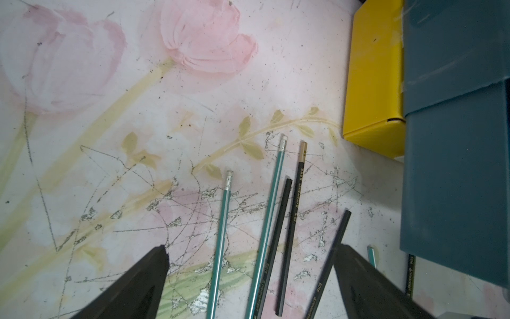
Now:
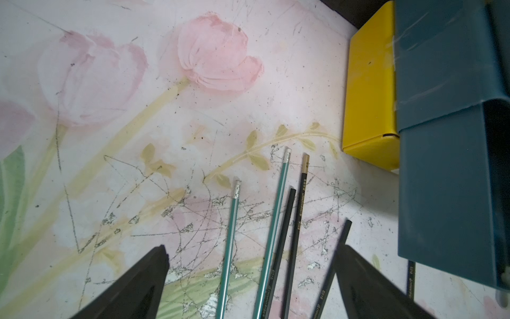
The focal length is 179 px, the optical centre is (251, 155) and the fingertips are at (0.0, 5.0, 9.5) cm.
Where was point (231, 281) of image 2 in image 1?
[223, 276]
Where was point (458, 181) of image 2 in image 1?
[471, 170]
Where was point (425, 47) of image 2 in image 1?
[439, 18]
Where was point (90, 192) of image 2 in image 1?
[66, 185]
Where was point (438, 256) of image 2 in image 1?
[443, 251]
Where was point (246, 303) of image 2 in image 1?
[239, 298]
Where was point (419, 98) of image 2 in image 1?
[430, 77]
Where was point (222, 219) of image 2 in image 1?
[213, 212]
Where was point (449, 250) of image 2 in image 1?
[457, 246]
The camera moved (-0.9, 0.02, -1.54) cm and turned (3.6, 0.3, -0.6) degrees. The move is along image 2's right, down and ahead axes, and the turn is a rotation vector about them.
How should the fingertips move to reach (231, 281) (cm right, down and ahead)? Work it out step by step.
Match in image 1: (223, 276)
Lens distortion: small
Without the rotation = (223, 276) rotated by (-3.6, -0.3, 0.6) degrees = (219, 293)
Disparity in x = 219 - 231 = -12 px
Pixels from centre = 219 - 251 = -32 px
Depth = (focal length × move right - pixels from centre × move ahead) / disparity = (179 × (-0.9) - (-32) × (-1.54)) / (-12) = (-161.1 - 49.28) / (-12) = -210.38 / (-12) = 17.5 cm
Right of the camera ≈ -1.9 cm
Down from the camera ≈ 11.6 cm
Offset = (right, down, depth) - fingertips = (-1.9, 11.6, 17.5) - (0.0, 5.0, 9.5) = (-1.9, 6.6, 8.0) cm
Between the fingers? no
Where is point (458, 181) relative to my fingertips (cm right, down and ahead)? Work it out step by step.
Match in image 1: (471, 170)
Lens distortion: small
Without the rotation = (471, 170) rotated by (-3.6, -0.3, 0.6) degrees = (470, 184)
Disparity in x = 470 - 458 = 12 px
Pixels from centre = 470 - 251 = 219 px
Depth = (focal length × move right - pixels from centre × move ahead) / disparity = (179 × (-0.9) - 219 × (-1.54)) / 12 = (-161.1 - (-337.26)) / 12 = 176.16 / 12 = 14.7 cm
Right of the camera ≈ 17.1 cm
Down from the camera ≈ 2.0 cm
Offset = (right, down, depth) - fingertips = (17.1, 2.0, 14.7) - (0.0, 5.0, 9.5) = (17.1, -3.0, 5.2) cm
Between the fingers? no
